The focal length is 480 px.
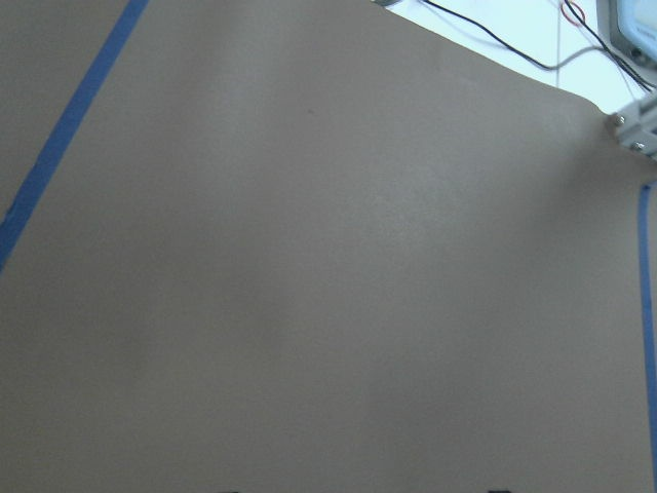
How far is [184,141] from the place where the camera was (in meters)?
0.269

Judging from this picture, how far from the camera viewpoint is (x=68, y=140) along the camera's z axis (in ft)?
0.810

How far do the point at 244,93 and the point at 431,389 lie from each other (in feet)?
0.679

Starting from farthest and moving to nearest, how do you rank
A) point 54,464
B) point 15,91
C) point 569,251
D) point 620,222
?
1. point 620,222
2. point 569,251
3. point 15,91
4. point 54,464

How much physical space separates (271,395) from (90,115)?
0.176m

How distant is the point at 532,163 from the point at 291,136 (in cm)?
18.6

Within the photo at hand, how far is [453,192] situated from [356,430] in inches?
6.58

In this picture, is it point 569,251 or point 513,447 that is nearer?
point 513,447

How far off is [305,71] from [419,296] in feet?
0.536

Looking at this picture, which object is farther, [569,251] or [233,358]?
[569,251]

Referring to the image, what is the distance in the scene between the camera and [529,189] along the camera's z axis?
1.137 feet

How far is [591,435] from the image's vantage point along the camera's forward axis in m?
0.293

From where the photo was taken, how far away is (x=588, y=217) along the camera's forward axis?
35.8cm

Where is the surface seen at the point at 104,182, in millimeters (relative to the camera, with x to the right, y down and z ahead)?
(-116, -35, 246)

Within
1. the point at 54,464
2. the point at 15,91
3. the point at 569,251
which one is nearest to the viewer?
the point at 54,464

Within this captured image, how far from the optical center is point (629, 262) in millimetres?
357

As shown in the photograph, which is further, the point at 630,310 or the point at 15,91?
the point at 630,310

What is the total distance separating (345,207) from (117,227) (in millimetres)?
127

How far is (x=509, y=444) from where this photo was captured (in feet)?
0.897

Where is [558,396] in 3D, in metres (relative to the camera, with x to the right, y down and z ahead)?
(0.142, 0.091, 0.295)

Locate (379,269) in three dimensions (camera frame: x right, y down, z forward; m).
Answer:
(0.030, 0.012, 0.283)

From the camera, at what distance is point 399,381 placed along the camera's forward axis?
264 millimetres

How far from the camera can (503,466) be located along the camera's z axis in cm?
26.8
